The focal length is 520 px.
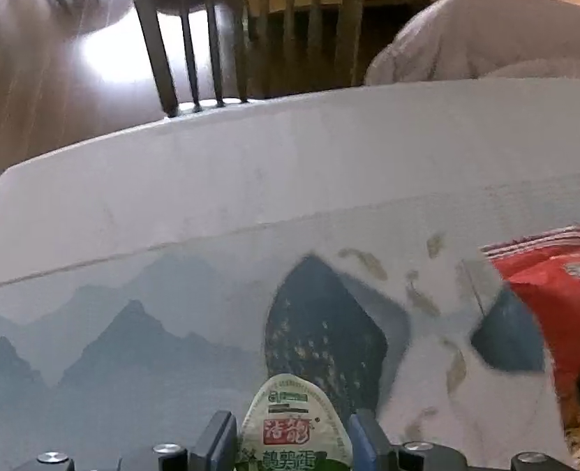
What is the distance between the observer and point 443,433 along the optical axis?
14.86 inches

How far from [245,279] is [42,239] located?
227 millimetres

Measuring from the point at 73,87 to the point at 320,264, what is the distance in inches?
75.36

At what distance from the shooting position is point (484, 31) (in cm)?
78.4

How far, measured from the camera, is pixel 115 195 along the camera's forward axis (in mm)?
541

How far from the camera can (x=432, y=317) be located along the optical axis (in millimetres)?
443

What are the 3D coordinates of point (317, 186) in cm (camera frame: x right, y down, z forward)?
(2.8, -5.0, 53.7)

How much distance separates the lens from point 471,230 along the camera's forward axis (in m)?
0.499

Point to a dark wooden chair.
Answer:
(250,30)

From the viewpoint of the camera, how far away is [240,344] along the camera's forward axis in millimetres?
431

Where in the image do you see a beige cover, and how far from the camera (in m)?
(522, 37), 0.770 m

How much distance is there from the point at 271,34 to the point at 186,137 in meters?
1.667

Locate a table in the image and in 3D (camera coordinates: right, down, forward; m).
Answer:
[229,197], at (-0.062, -0.039, 0.531)

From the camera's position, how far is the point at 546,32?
0.756m

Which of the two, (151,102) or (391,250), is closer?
(391,250)

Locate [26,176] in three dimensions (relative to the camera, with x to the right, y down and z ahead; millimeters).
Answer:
(-313, -78, 569)

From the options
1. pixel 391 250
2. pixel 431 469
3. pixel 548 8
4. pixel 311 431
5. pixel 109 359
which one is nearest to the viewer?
pixel 431 469

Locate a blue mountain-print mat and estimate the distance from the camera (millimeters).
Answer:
(131, 330), 441 millimeters

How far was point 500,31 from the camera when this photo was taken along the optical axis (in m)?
0.777

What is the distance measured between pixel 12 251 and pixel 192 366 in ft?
0.813

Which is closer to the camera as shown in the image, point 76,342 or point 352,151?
point 76,342
